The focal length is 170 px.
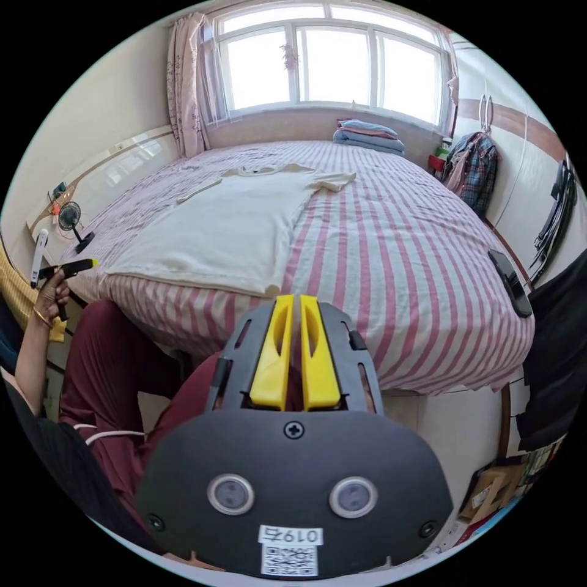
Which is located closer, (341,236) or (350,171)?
(341,236)

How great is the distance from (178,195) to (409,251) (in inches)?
41.98

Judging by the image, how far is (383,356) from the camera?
251mm

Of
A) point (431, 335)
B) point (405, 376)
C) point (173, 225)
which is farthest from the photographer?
point (173, 225)

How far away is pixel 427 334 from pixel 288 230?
342mm

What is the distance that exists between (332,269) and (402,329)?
155 millimetres

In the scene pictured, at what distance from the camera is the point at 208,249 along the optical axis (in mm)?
354

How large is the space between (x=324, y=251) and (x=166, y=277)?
0.343 metres

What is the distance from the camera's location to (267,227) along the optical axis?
0.387 m

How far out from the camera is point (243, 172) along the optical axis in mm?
734

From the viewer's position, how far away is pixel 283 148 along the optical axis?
3.861 ft

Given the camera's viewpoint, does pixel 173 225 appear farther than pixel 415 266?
Yes

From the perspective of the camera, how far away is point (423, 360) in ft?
0.804

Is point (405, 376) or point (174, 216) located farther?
point (174, 216)

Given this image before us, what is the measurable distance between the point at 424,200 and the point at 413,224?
0.874ft

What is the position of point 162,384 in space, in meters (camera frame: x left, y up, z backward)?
(0.613, -0.397, -0.588)

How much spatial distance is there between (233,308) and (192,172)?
4.893 ft

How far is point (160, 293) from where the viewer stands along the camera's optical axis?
0.315 meters

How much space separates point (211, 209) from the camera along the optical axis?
19.46 inches

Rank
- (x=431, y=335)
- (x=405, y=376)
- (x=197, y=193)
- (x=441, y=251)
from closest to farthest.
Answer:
(x=431, y=335) < (x=405, y=376) < (x=441, y=251) < (x=197, y=193)

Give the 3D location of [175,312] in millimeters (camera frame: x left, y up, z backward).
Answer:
(254, -31, -310)

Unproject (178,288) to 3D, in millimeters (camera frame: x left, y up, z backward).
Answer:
(242, 19, -307)

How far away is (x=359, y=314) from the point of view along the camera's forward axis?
259 millimetres
